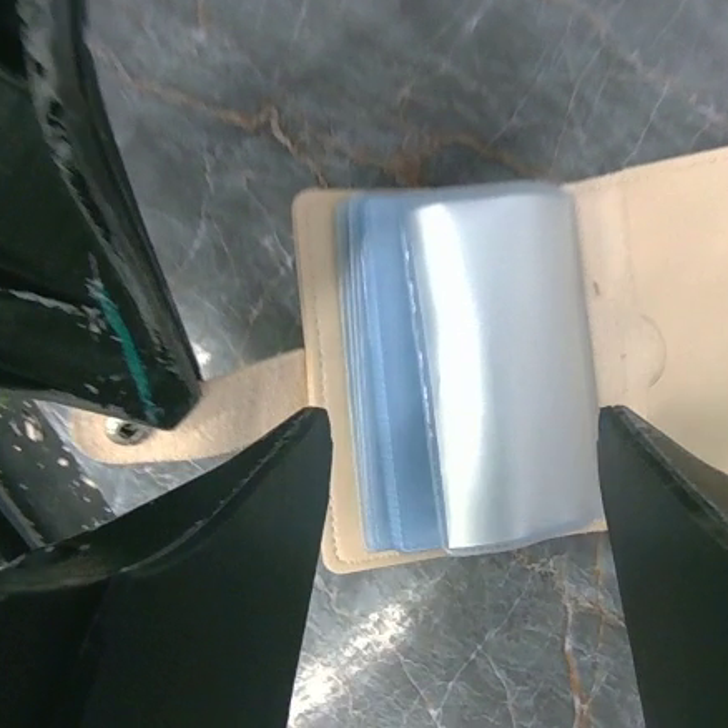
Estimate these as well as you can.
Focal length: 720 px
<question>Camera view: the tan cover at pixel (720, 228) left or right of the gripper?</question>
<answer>Right, as far as I can tell.</answer>
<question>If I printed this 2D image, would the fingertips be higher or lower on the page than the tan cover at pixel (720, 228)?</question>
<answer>The fingertips are lower in the 2D image.</answer>
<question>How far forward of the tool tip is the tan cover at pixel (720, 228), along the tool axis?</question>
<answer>Still 3.2 inches.</answer>
